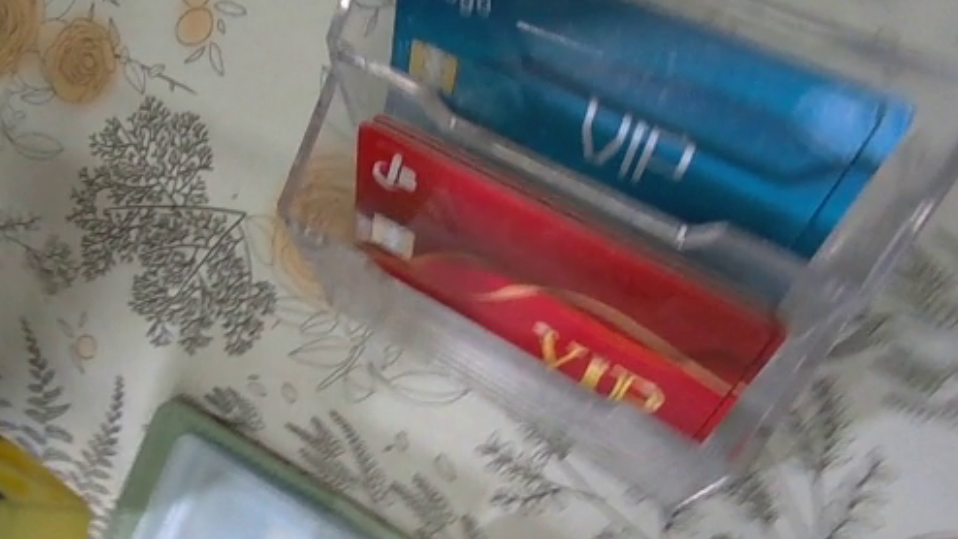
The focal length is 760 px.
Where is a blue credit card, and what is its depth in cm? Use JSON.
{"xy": [683, 115], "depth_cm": 12.7}
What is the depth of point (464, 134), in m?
0.141
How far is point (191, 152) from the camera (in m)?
0.222
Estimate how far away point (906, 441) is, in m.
0.157
